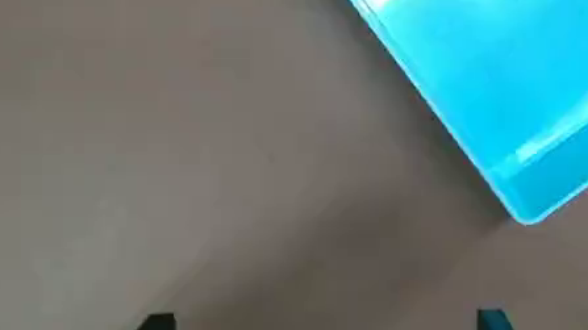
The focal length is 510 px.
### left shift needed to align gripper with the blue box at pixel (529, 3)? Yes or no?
no

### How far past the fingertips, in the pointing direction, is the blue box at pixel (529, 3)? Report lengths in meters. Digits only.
0.343

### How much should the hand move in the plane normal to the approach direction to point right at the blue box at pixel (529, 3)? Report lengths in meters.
right: 0.168 and up: 0.141

